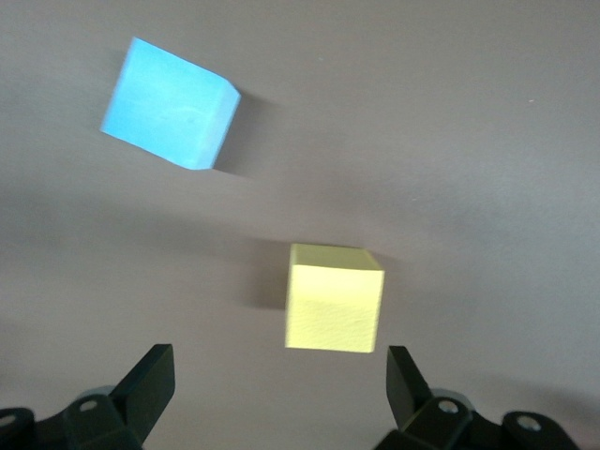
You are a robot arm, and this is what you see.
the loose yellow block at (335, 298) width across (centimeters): 6.4
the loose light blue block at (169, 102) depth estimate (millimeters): 220
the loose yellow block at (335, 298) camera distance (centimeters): 24.5
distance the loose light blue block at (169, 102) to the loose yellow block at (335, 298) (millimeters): 163
